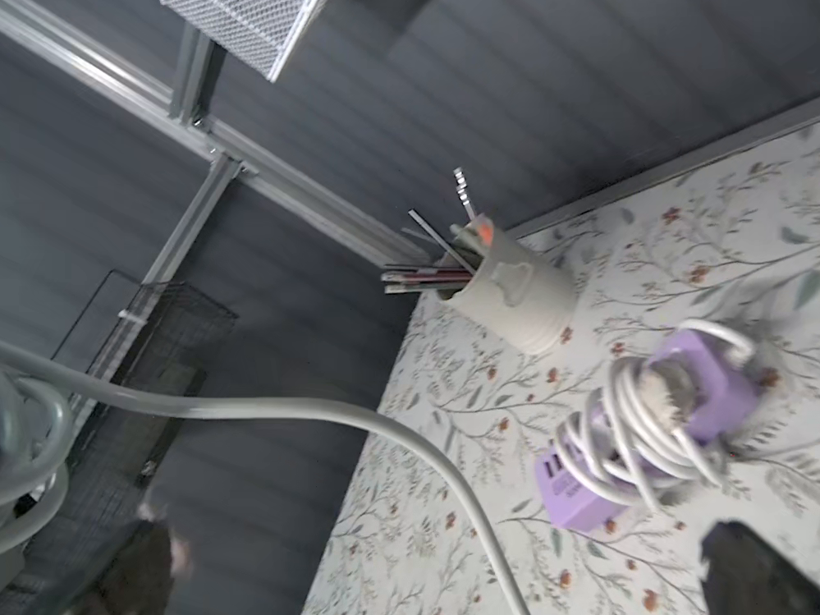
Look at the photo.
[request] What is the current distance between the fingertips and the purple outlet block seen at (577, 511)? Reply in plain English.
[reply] The fingertips are 0.318 m from the purple outlet block seen at (577, 511).
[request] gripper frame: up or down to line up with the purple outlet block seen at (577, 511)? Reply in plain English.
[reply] In gripper coordinates, the vertical direction toward the purple outlet block seen at (577, 511) is down.
